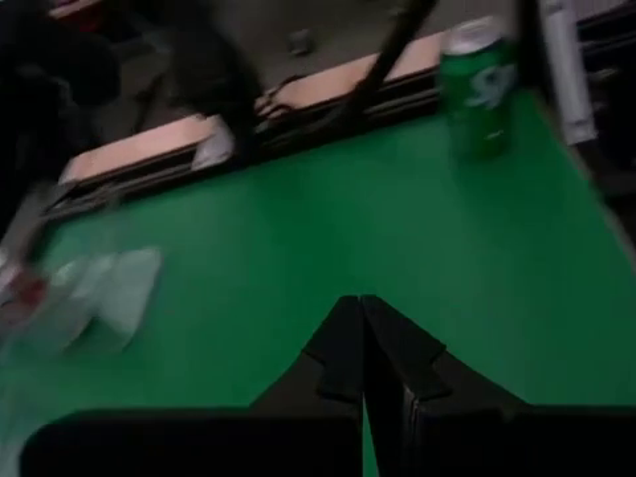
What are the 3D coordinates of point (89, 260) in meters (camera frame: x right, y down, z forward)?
(-0.317, 0.030, 0.590)

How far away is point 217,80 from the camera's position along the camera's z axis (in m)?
0.48

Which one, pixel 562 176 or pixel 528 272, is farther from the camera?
pixel 562 176

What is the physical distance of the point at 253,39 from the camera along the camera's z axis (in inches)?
103.03

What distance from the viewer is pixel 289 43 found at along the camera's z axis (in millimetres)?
2404

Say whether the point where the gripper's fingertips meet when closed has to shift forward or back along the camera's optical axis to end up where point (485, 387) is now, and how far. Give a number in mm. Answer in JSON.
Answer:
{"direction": "back", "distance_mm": 47}

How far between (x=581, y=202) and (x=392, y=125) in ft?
0.79

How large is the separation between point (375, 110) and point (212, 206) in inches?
9.60

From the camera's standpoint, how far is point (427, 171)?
1.536 feet

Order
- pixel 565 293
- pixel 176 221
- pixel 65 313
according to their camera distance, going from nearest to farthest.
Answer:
pixel 565 293 < pixel 65 313 < pixel 176 221

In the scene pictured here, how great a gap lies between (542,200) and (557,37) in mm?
161

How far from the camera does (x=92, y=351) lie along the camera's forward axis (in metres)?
0.48

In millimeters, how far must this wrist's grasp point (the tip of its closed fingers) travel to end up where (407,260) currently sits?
304

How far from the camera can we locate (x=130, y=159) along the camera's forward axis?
709 millimetres

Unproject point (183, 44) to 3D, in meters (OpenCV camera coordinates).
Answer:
(-0.146, -0.210, 0.463)

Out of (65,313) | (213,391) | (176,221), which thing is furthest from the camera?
(176,221)

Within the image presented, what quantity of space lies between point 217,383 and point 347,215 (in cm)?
21.6

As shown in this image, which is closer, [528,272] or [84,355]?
[528,272]

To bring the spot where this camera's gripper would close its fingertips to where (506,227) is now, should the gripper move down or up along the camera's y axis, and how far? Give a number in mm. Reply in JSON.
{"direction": "up", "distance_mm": 30}

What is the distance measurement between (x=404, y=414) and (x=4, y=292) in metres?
0.47

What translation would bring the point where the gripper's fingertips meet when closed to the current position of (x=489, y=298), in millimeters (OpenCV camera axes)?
(131, 29, 242)

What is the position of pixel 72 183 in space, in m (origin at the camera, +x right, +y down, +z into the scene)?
(-0.418, -0.093, 0.724)

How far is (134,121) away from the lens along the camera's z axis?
2493 mm

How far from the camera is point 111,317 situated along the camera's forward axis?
50.2 cm

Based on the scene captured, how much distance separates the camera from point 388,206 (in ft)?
1.50

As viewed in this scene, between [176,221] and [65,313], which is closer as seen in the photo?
[65,313]

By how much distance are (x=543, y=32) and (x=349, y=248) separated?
0.946ft
